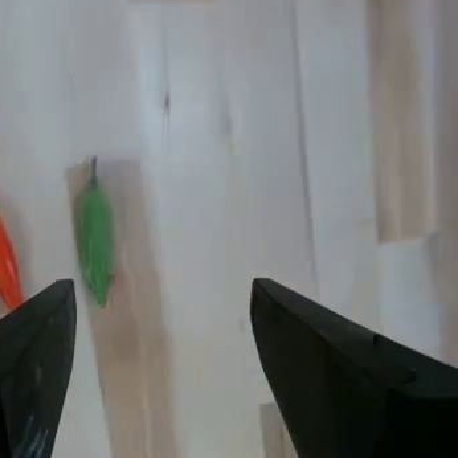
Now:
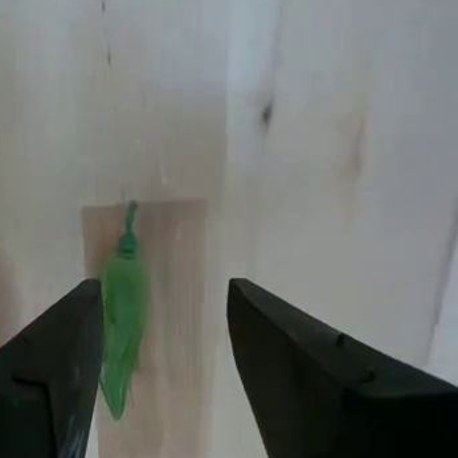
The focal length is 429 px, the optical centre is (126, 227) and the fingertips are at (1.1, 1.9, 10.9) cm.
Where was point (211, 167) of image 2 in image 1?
[138, 135]
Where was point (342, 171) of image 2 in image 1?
[220, 134]
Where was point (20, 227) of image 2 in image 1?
[26, 180]
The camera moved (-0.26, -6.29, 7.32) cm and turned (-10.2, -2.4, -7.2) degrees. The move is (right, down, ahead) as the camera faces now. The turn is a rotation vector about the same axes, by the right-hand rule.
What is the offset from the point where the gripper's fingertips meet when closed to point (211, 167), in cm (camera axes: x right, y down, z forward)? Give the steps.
Same point in image 1: (138, 135)
Lens distortion: small
With the camera's turn undone = (138, 135) rotated by (10.2, 2.4, 7.2) degrees = (174, 54)
Shift in y = 54 - 167 = -113 px
Pixels from centre = 54 - 227 = -173 px
Depth = (focal length * move down - pixels from centre * move ahead) / shift = (429 * (-6.29) - (-173) * 7.32) / (-113) = (-2698.41 - (-1266.36)) / (-113) = -1432.05 / (-113) = 12.7 cm
Right of the camera = (x - centre x) * depth / focal length = (211 - 126) * 12.7 / 429 = 2.5 cm
Down from the camera = (y - centre y) * depth / focal length = (167 - 227) * 12.7 / 429 = -1.8 cm
Offset = (right, down, depth) - fingertips = (2.5, -1.8, 12.7) - (1.1, 1.9, 10.9) = (1.4, -3.7, 1.8) cm
Between the fingers? no
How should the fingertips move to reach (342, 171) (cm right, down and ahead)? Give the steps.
Same point in image 1: (220, 134)
Lens distortion: small
With the camera's turn undone = (220, 134) rotated by (10.2, 2.4, 7.2) degrees = (261, 63)
Shift in y = 63 - 171 = -108 px
Pixels from centre = 63 - 227 = -164 px
Depth = (focal length * move down - pixels from centre * move ahead) / shift = (429 * (-6.29) - (-164) * 7.32) / (-108) = (-2698.41 - (-1200.48)) / (-108) = -1497.93 / (-108) = 13.9 cm
Right of the camera = (x - centre x) * depth / focal length = (342 - 126) * 13.9 / 429 = 7.0 cm
Down from the camera = (y - centre y) * depth / focal length = (171 - 227) * 13.9 / 429 = -1.8 cm
Offset = (right, down, depth) - fingertips = (7.0, -1.8, 13.9) - (1.1, 1.9, 10.9) = (5.9, -3.7, 3.0) cm
Between the fingers? no
